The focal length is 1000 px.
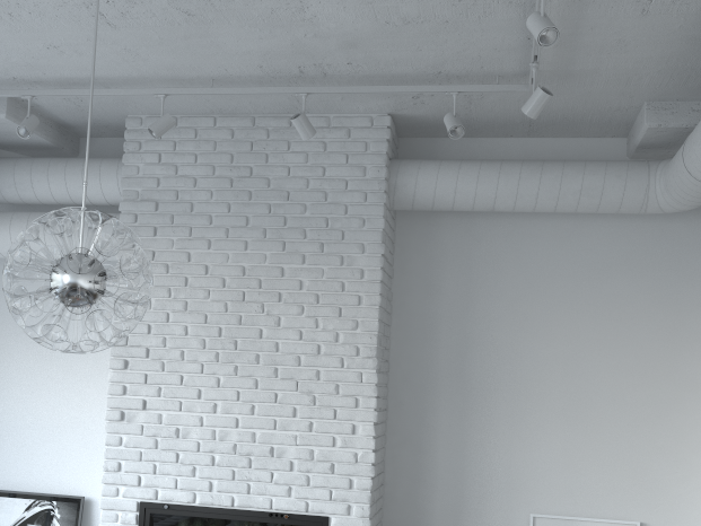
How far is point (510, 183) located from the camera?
19.5 ft

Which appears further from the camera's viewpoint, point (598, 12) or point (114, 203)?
point (114, 203)

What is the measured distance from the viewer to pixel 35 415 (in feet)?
22.0

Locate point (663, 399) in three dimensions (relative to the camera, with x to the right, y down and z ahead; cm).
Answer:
(188, 82, 613)

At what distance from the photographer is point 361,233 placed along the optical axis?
5.92m

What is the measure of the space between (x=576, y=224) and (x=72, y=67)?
124 inches

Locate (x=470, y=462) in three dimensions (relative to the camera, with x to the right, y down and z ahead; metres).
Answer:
(0.74, 1.24, 6.24)

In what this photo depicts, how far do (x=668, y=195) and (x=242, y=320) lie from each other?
254cm

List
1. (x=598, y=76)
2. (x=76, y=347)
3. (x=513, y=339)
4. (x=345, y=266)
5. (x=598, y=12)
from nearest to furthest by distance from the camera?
(x=76, y=347)
(x=598, y=12)
(x=598, y=76)
(x=345, y=266)
(x=513, y=339)

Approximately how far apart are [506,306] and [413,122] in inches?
50.5

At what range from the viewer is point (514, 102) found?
223 inches

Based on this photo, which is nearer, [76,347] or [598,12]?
[76,347]

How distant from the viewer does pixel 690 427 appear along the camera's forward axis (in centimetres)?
609

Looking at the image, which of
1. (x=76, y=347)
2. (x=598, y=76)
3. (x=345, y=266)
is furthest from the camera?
(x=345, y=266)

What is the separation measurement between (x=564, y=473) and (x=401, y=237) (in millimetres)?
1782

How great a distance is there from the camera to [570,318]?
6.27 meters

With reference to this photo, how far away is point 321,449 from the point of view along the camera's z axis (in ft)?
19.1

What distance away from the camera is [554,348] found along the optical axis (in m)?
6.26

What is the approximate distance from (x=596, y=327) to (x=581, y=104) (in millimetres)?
1415

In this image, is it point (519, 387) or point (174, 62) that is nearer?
point (174, 62)

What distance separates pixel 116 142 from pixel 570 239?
310cm

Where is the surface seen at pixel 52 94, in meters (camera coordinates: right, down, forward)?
(-1.67, -0.95, 5.56)

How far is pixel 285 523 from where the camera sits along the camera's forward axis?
5.78m
